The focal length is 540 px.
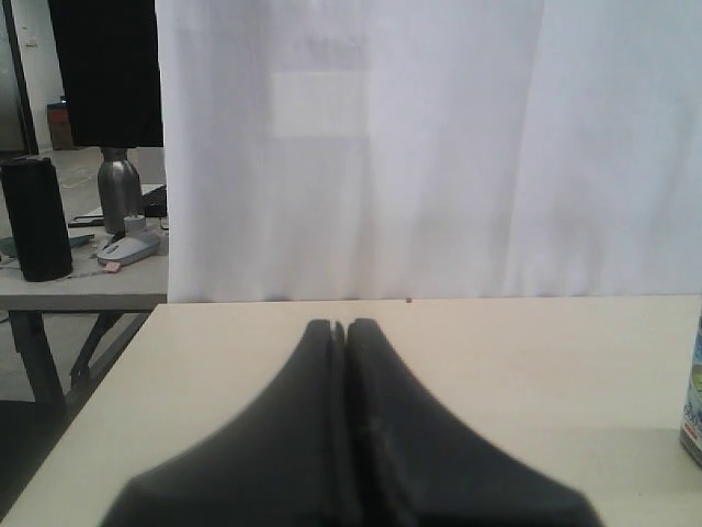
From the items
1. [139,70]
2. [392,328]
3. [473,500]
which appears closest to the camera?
[473,500]

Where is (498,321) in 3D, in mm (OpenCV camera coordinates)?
(188, 103, 682)

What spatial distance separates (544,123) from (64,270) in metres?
0.798

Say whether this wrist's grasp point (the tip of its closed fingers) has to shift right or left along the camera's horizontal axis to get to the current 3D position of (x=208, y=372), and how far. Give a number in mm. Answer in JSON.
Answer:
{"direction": "left", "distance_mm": 150}

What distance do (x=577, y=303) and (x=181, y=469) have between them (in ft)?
2.451

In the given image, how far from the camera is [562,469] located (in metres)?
0.433

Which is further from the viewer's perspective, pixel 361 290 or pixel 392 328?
pixel 361 290

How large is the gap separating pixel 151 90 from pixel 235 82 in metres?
0.416

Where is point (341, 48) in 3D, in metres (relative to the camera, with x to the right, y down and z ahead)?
(-0.009, -0.221, 0.629)

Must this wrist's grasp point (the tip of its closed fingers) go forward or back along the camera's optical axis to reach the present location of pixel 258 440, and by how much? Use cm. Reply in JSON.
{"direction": "back", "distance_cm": 5.1}

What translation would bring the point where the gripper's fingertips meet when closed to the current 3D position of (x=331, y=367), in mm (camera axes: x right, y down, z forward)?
(-5, -10, -27)

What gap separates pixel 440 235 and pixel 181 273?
34.6cm

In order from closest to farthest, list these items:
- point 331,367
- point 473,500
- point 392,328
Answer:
point 473,500
point 331,367
point 392,328

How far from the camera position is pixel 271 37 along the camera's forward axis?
62.2 cm

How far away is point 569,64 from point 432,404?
0.662 meters

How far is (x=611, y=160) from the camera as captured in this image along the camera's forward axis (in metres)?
0.690

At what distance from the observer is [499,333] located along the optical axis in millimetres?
651

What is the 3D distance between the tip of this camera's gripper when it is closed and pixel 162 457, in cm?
39.4

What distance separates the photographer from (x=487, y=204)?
2.298 ft

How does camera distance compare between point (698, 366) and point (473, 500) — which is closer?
point (473, 500)

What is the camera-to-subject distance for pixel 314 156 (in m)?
0.671

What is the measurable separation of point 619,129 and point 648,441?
15.16 inches

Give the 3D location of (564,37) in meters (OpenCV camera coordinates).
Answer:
(0.251, -0.235, 0.636)

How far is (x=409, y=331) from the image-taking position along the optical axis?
0.659 meters

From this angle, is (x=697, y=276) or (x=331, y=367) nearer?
(x=331, y=367)

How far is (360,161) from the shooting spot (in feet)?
2.216

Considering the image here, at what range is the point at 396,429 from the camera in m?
0.071
